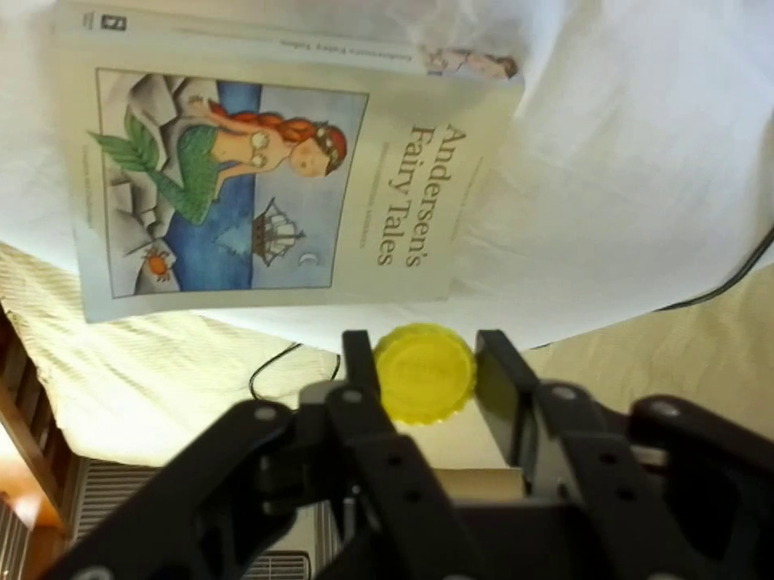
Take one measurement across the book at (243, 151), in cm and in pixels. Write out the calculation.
Physical span: about 20.2 cm
Endpoints: (67, 162), (503, 137)
Apparent span = sqrt((503 - 67)^2 + (162 - 137)^2) = 437 px
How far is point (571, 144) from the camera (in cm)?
31.9
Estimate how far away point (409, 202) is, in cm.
30.6
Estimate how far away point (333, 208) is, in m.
0.297
